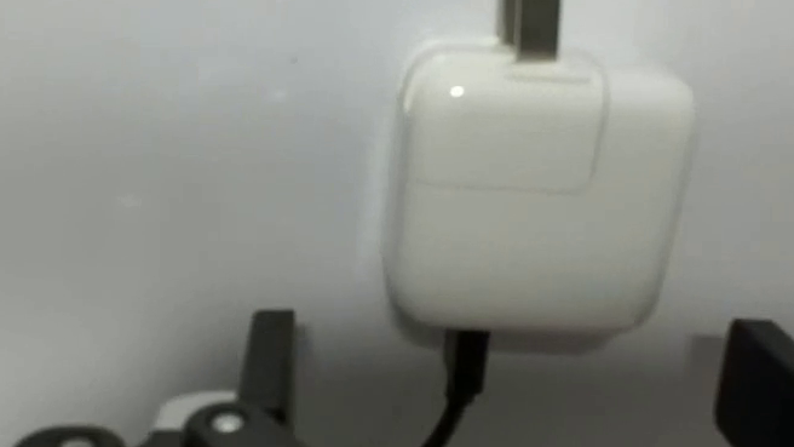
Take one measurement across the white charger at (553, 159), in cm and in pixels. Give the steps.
Real span ≈ 4.5 cm
Endpoints: (396, 142), (685, 174)
Apparent span = √((685 − 396)² + (174 − 142)²) = 291 px
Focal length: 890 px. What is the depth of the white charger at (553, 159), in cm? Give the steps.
Distance from the camera = focal length × real span / apparent span = 890 × 4.5 / 291 = 13.8 cm
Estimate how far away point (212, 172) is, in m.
0.166
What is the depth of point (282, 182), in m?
0.167
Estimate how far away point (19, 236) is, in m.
0.170
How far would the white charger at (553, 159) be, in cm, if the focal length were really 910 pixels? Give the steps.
Distance from the camera = focal length × real span / apparent span = 910 × 4.5 / 291 = 14.1 cm
